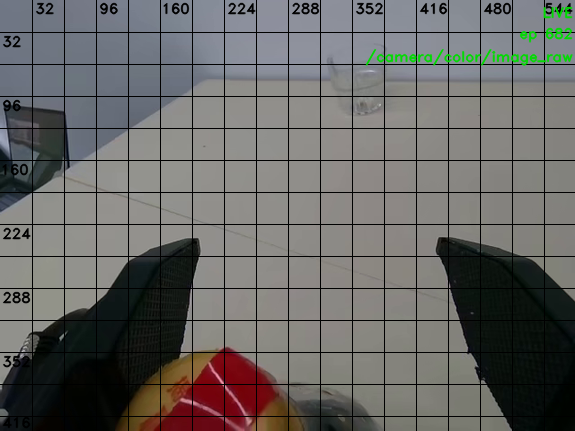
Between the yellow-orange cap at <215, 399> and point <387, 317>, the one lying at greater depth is point <387, 317>.
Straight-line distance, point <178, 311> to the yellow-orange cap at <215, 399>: 2.9 centimetres.
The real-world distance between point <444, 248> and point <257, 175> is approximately 37.6 centimetres.
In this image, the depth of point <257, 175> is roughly 46.3 centimetres.
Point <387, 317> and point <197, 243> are 20.9 centimetres apart.
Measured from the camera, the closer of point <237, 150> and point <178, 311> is point <178, 311>.
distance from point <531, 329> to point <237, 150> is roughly 49.0 centimetres
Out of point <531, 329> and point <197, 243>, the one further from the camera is point <197, 243>.
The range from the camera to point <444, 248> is 10.1 centimetres.
